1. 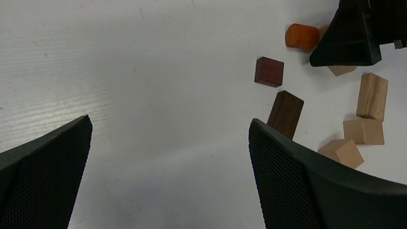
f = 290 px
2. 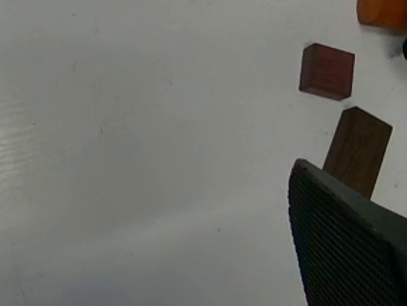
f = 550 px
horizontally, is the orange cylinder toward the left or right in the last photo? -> right
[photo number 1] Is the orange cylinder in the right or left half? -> right
